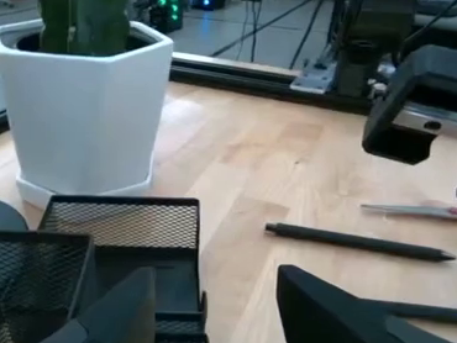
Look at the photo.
Is the organizer seen at [143, 228] positioned to the left or right of the gripper in this frame?
=> left
Tool tip moves 50 centimetres along its heading. Still short of the scissors afterwards? Write 1 for yes and 0 for no.
=> 0
Lateral shift needed to align the end effector with the scissors, in centimetres? Just the number. Positive means right.
=> 23.7
camera to the organizer seen at [143, 228] distance pls
Report lengths in centimetres. Just the number.
=> 29.2
